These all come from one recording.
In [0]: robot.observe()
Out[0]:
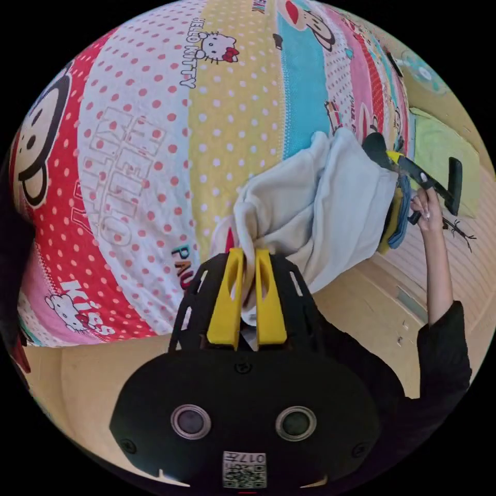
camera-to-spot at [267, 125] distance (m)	0.137
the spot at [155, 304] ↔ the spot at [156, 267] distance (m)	0.063
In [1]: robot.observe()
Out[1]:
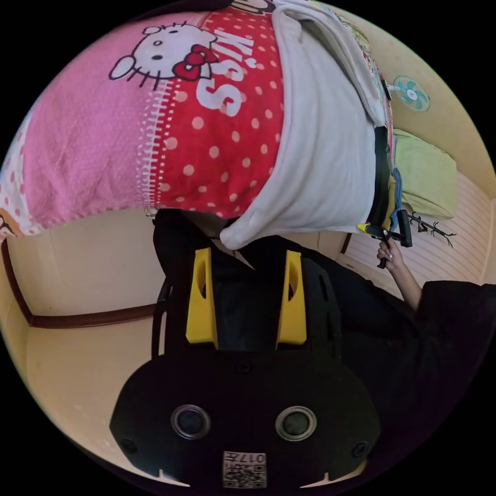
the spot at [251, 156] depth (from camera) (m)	0.122
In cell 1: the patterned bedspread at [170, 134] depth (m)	0.074
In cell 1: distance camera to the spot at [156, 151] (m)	0.078
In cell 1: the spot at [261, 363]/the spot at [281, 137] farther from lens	spot at [281, 137]
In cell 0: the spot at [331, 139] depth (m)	0.174
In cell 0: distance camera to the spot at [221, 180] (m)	0.150
